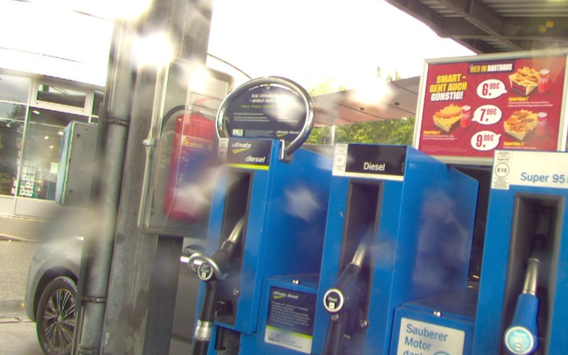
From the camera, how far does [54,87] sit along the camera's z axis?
14127 millimetres

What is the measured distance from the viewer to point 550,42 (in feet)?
3.55

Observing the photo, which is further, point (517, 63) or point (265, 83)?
point (265, 83)

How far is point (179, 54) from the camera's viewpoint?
2.04 meters

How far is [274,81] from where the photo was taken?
58.6 inches

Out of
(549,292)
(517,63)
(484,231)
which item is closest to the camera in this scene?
(517,63)

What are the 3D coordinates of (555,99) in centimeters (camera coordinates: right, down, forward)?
(65, -18, 113)

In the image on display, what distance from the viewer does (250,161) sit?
4.67ft

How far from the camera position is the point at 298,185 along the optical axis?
140cm

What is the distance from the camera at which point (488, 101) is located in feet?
4.23

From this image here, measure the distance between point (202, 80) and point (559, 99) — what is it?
1.33m

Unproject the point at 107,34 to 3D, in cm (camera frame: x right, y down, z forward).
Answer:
(-75, -59, 225)

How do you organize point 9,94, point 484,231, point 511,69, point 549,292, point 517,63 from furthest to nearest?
point 9,94 → point 549,292 → point 484,231 → point 511,69 → point 517,63

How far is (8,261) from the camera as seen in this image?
27.3 feet

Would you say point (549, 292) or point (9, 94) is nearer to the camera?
point (549, 292)

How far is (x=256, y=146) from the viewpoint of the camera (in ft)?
4.62

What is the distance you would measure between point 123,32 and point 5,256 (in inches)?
309

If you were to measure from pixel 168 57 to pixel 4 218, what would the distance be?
1269 centimetres

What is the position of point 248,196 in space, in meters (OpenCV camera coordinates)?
(-0.10, 0.05, 1.45)

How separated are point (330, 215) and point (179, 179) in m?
0.59

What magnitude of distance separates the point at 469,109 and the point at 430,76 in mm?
196

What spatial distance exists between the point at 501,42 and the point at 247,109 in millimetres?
764

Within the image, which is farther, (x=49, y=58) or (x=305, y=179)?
(x=49, y=58)
